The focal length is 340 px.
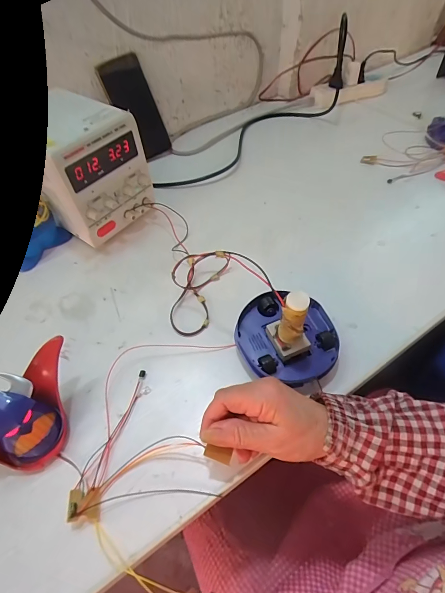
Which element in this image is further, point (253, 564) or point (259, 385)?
point (253, 564)

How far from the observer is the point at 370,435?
0.278m

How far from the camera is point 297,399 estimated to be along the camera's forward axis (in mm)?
289

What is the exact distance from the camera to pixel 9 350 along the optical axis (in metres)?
0.407

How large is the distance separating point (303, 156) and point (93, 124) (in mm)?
364

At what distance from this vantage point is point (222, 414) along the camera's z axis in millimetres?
293

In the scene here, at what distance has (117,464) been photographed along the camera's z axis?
1.053 ft

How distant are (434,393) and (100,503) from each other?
1.848ft

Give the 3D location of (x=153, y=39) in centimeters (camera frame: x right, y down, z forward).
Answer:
(-11.3, -41.9, 54.9)

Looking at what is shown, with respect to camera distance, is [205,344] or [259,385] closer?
[259,385]

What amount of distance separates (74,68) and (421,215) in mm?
585

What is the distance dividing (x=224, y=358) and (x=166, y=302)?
109mm

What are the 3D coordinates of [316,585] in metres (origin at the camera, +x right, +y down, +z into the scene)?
(0.107, 0.331, 0.386)

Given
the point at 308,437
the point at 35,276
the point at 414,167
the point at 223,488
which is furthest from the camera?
the point at 414,167

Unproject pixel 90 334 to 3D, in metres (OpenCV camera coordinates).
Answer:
(-0.161, 0.047, 0.414)

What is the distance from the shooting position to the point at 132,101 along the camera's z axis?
1.899ft

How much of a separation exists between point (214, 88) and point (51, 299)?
0.529m

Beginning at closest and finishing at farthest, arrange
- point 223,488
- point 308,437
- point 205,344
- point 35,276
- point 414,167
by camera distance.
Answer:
point 308,437, point 223,488, point 205,344, point 35,276, point 414,167

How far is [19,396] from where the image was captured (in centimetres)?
30.7

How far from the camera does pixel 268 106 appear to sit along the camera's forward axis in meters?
0.754

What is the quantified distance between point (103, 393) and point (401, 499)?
302 mm

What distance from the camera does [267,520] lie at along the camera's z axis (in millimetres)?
464
